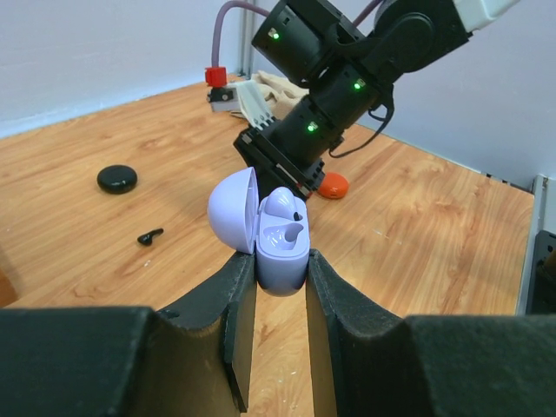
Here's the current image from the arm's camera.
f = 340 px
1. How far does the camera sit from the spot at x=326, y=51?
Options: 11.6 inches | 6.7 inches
11.6 inches
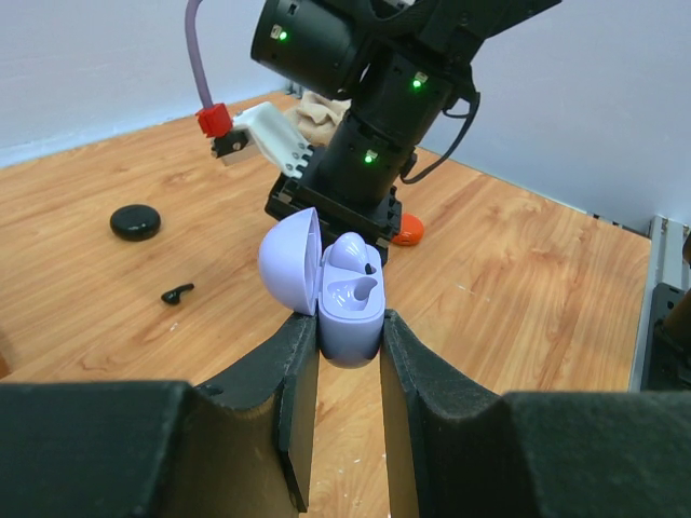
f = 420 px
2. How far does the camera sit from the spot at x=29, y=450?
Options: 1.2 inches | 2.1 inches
1.2 inches
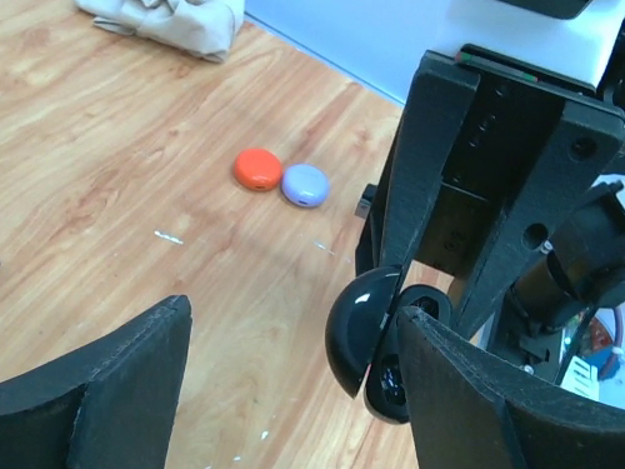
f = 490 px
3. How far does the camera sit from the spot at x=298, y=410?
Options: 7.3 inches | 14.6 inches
14.6 inches
